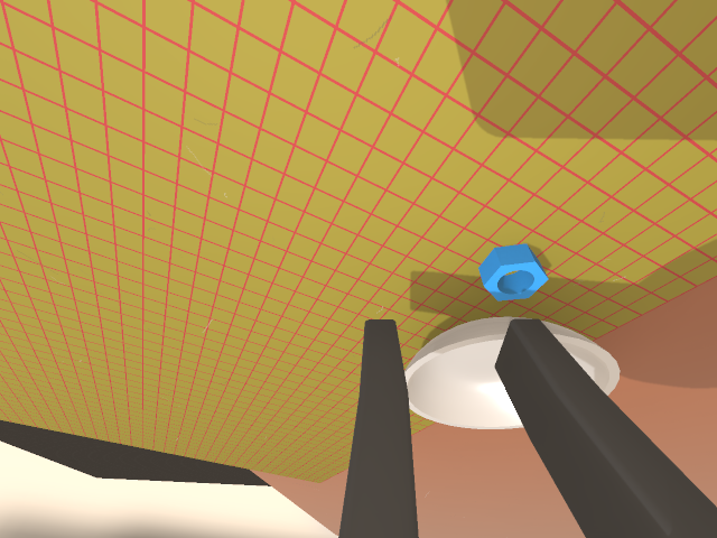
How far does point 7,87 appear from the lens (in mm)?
76

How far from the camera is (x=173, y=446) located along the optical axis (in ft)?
0.889

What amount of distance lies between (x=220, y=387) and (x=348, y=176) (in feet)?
0.510

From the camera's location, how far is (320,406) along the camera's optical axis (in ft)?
0.628

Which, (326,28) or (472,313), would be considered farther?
(472,313)

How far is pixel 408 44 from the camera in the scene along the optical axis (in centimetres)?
6.4

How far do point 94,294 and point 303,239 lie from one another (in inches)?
3.80

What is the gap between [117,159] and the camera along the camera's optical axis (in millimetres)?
87

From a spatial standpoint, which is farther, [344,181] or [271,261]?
[271,261]

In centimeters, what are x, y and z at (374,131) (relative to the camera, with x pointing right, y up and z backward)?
(0.4, 3.3, -7.7)

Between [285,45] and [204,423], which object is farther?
[204,423]

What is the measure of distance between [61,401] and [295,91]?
0.271m

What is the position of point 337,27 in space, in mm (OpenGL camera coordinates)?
(-4, 48, -63)

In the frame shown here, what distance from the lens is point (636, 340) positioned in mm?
129

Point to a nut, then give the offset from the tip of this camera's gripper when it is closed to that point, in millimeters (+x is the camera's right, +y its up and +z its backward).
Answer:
(515, 280), offset (26, 18, -13)

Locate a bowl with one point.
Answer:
[474, 379]

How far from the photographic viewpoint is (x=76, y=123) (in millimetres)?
81

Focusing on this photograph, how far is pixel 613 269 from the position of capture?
4.00 inches
